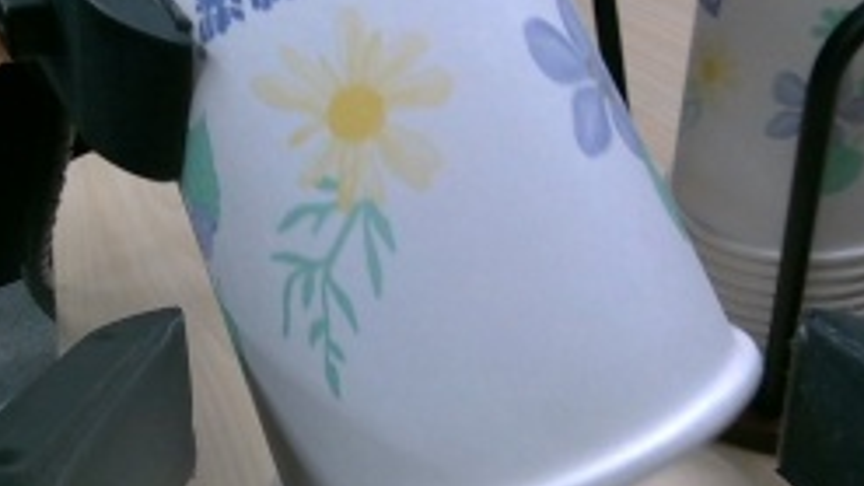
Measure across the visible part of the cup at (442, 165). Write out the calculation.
Physical size: about 5.7 cm
Edge pixels: (200, 237), (622, 112)
Apparent size = sqrt((622 - 200)^2 + (237 - 112)^2) = 440 px
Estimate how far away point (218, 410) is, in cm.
27.4
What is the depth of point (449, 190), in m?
0.088
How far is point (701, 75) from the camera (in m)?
0.190
